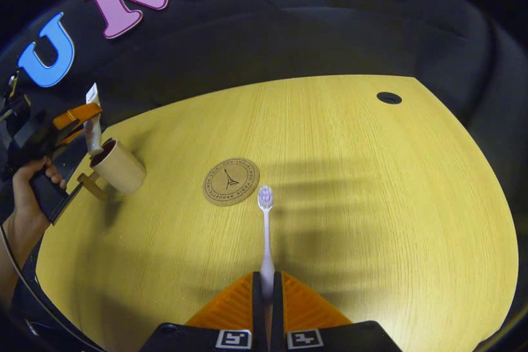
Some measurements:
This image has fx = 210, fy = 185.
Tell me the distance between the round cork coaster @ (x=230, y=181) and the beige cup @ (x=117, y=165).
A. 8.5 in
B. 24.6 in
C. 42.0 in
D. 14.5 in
A

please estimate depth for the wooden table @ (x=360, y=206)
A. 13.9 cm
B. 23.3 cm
B

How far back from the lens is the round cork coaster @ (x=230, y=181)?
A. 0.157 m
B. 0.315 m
B

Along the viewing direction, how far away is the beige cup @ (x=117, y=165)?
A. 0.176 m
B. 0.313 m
B

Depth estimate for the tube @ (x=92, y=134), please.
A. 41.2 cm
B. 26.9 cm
B

